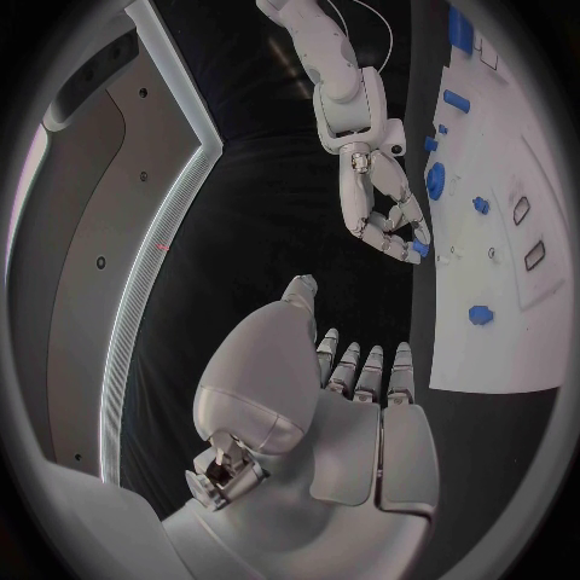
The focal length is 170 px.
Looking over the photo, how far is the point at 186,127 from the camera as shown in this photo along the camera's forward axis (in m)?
1.006

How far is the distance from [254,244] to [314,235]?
1.046 ft

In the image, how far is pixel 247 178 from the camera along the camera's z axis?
1.064m

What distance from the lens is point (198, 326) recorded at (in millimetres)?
808

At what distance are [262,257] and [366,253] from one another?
487 mm

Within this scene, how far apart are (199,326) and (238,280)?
0.982 ft

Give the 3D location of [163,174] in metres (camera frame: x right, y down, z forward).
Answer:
(-1.041, -0.753, 0.974)

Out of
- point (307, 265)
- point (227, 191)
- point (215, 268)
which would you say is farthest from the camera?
point (227, 191)

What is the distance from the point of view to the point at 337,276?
671mm

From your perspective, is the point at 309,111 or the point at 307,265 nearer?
the point at 307,265

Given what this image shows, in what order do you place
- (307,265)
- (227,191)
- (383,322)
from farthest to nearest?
(227,191) > (307,265) > (383,322)

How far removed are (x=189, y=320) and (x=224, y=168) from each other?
1058 millimetres

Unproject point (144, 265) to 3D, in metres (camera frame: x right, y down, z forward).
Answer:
(-1.154, -0.159, 0.981)

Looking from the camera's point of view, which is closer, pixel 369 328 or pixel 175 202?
pixel 369 328

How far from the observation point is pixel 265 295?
2.445 ft

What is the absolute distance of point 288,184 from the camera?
92.5cm

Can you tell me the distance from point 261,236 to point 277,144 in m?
0.734

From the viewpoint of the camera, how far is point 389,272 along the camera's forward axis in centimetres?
60.9

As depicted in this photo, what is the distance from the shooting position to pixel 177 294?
3.066 ft

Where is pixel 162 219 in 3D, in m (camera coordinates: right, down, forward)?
(-1.040, -0.458, 1.041)

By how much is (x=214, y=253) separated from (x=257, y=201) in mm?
366

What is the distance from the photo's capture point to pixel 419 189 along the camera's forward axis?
284mm

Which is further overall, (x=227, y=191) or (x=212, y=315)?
(x=227, y=191)
